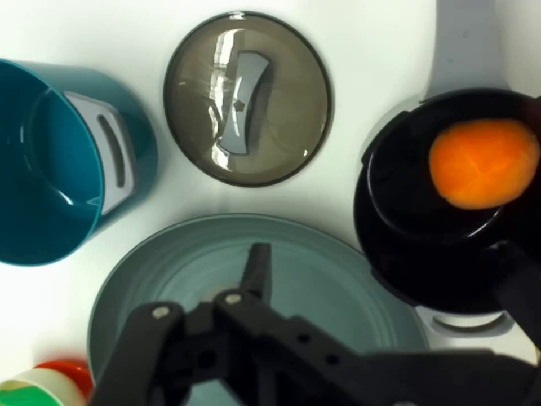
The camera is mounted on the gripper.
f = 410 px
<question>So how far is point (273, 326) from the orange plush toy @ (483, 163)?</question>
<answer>Roughly 176 mm.</answer>
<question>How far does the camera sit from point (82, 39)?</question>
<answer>Roughly 289 mm.</answer>
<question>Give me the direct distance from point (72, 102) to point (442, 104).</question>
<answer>Roughly 182 mm.</answer>
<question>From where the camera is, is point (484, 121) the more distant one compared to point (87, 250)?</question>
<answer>No.</answer>
